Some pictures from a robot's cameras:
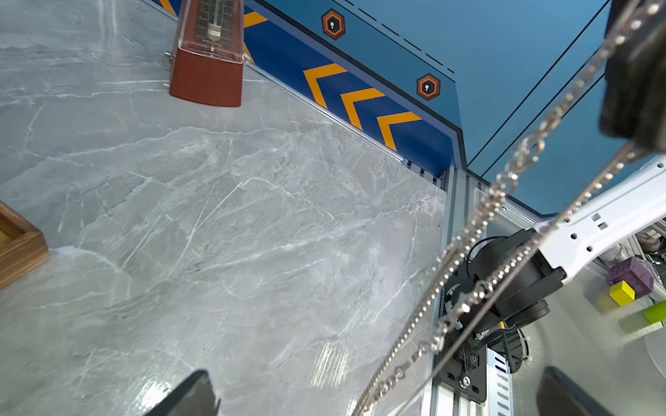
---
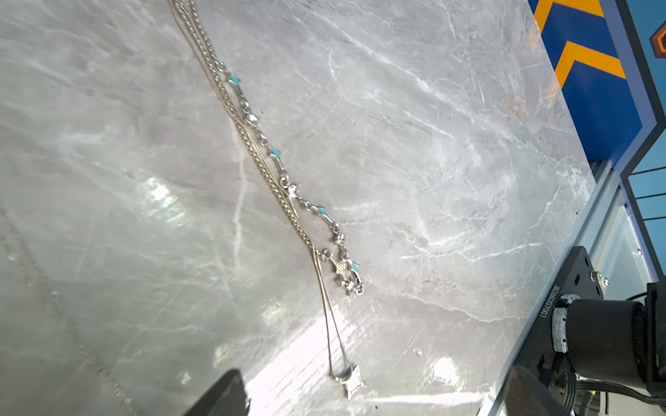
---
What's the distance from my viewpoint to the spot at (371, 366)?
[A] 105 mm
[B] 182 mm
[B]

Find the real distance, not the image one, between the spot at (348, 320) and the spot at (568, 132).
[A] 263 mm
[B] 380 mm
[B]

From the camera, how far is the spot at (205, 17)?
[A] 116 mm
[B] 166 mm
[B]

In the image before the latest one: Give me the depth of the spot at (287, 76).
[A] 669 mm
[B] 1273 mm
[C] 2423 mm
[A]

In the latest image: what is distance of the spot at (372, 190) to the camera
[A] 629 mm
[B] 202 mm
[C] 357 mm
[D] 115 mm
[B]

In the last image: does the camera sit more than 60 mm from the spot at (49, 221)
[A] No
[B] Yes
[B]

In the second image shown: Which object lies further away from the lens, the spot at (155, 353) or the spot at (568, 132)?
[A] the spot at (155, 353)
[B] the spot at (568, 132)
[B]

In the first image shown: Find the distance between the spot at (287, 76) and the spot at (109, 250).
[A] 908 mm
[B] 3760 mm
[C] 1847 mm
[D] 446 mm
[D]

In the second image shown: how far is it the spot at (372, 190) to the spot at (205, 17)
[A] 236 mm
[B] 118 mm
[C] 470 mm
[B]

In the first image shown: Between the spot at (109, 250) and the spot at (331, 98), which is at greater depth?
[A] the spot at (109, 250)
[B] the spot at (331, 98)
[B]

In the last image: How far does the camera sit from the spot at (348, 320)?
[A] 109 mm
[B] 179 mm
[B]

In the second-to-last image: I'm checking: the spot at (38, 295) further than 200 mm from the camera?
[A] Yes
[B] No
[A]

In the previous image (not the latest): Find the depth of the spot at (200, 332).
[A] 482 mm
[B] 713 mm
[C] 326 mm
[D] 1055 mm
[C]

